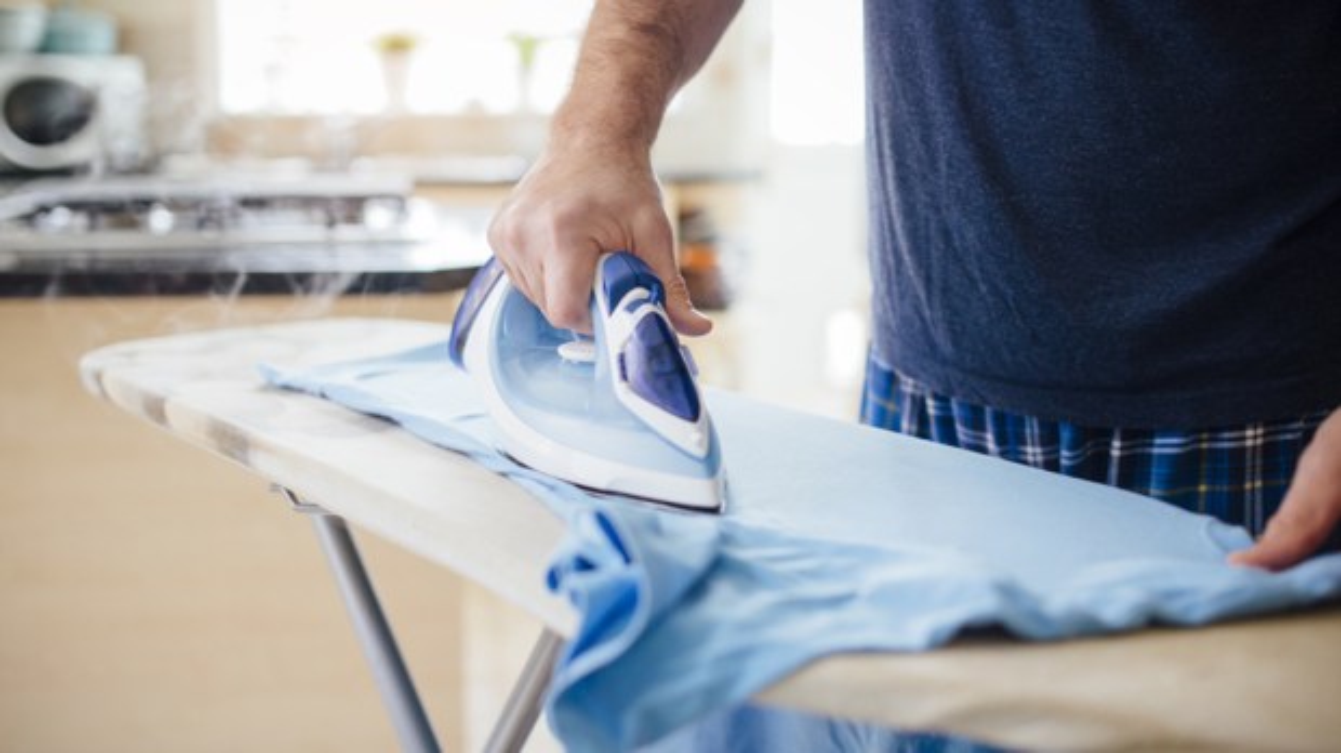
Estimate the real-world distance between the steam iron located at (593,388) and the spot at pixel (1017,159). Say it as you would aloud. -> Thirty-eight centimetres.
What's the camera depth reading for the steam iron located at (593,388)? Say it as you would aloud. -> One hundred fifty-three centimetres.
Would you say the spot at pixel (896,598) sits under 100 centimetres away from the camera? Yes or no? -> No.
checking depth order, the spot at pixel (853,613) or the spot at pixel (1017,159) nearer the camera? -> The spot at pixel (853,613).
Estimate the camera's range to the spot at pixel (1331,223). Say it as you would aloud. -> One hundred fifty-nine centimetres.
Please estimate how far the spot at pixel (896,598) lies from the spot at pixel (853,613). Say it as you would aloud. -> Three centimetres.
